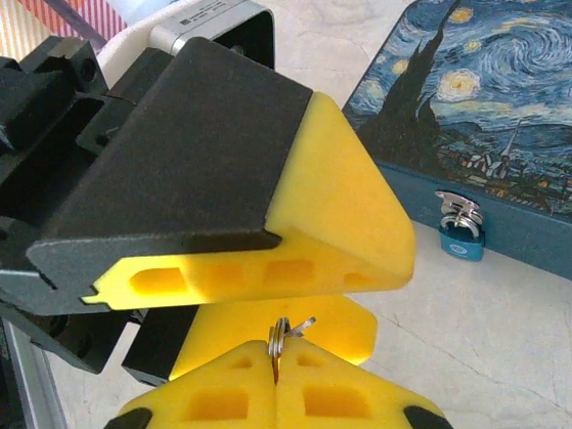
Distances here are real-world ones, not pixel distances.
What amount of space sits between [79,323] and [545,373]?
9.02 inches

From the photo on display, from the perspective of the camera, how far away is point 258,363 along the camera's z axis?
79mm

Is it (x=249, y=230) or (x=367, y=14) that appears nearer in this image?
(x=249, y=230)

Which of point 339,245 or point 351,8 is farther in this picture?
point 351,8

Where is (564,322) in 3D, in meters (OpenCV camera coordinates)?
(0.151, 0.058, 0.223)

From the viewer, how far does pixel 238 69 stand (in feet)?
0.273

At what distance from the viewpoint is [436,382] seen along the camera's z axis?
0.235m

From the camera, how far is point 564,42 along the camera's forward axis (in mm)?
212

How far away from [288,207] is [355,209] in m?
0.015

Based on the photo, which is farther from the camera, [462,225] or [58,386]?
[58,386]

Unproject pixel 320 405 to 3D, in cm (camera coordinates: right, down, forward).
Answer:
(0.6, 3.4, 7.2)

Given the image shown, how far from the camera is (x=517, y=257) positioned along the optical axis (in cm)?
24.3

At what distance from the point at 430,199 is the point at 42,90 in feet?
0.658

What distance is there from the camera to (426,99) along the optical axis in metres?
0.233

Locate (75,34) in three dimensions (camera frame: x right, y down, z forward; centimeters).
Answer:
(-31.1, -26.6, 57.4)

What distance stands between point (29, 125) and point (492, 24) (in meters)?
0.251

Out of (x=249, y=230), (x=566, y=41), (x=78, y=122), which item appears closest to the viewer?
(x=249, y=230)

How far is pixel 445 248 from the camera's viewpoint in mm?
260

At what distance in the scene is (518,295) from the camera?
23.7cm

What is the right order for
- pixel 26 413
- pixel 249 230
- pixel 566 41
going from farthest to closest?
pixel 26 413 > pixel 566 41 > pixel 249 230

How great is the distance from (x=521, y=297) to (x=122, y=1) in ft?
2.099

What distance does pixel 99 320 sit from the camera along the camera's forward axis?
113mm

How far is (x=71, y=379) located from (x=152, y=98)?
1.213ft
